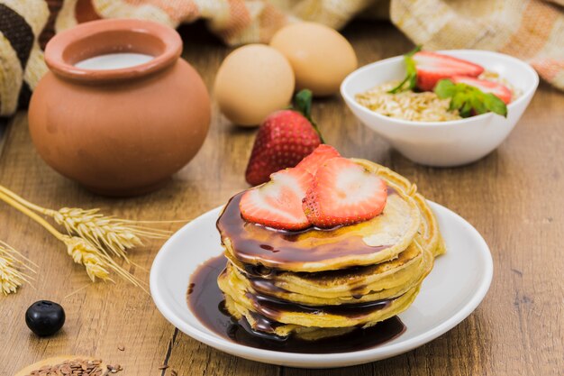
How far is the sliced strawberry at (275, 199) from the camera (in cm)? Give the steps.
Opposite edges: (241, 197), (305, 197)
Actual size: about 2.7 cm
Apparent size = 305 - 241 = 64 px
Focal length: about 1600 px
Depth = focal length * actual size / apparent size = 1600 * 2.7 / 64 = 67.5 cm
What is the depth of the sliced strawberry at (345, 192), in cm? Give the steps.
Opposite edges: (303, 198), (387, 198)
Actual size: about 3.5 cm
Apparent size = 387 - 303 = 84 px
Depth = focal length * actual size / apparent size = 1600 * 3.5 / 84 = 66.7 cm
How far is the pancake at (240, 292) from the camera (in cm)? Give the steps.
Opposite edges: (218, 286), (416, 297)
Actual size: about 8.3 cm
Apparent size = sqrt((416 - 218)^2 + (297 - 286)^2) = 198 px
Depth = focal length * actual size / apparent size = 1600 * 8.3 / 198 = 67.1 cm
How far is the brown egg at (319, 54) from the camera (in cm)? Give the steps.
Opposite edges: (269, 44), (351, 44)
Actual size: about 4.6 cm
Apparent size = 351 - 269 = 82 px
Depth = focal length * actual size / apparent size = 1600 * 4.6 / 82 = 89.8 cm
